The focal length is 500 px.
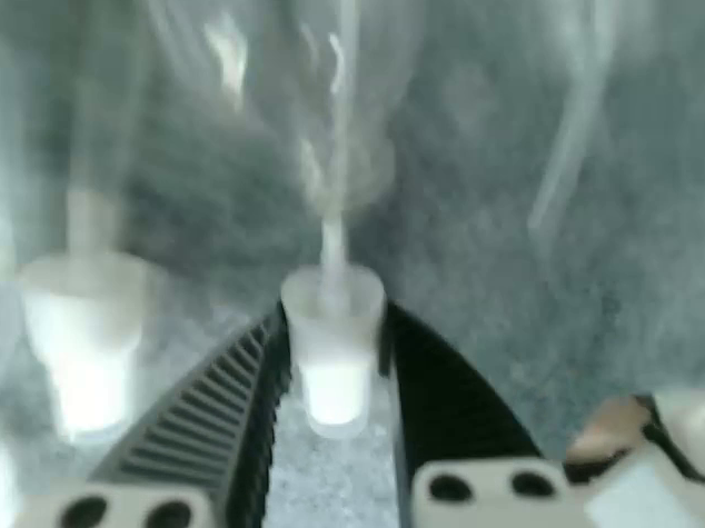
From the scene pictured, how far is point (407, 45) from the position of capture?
4.18 inches

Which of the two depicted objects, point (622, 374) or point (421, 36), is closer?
point (421, 36)

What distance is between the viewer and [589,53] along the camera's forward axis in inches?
4.29

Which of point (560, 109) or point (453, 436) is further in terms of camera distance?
point (560, 109)

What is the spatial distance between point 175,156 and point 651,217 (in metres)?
0.12

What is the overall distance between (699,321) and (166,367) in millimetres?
150

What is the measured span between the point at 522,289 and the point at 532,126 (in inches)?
1.69

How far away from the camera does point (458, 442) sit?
88 millimetres

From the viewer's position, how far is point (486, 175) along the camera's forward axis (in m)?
0.12

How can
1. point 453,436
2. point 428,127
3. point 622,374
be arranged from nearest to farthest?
1. point 453,436
2. point 428,127
3. point 622,374

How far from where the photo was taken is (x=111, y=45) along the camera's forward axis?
4.05 inches

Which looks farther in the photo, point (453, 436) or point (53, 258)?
point (53, 258)

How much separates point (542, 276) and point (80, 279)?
0.12m

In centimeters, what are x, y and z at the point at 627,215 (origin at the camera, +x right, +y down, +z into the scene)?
(6.9, -1.2, 12.6)

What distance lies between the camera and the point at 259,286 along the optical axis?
0.422 feet

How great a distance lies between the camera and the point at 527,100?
113mm

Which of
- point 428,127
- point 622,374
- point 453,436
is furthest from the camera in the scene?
point 622,374

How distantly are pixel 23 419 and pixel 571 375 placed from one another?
158 mm

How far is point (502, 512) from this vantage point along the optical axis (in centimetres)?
7.0

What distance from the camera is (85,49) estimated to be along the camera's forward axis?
103mm

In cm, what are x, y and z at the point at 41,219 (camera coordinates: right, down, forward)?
(-7.3, -1.0, 11.8)

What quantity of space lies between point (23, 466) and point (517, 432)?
0.473ft

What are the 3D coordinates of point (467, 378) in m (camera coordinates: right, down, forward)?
(0.024, 0.024, 0.106)
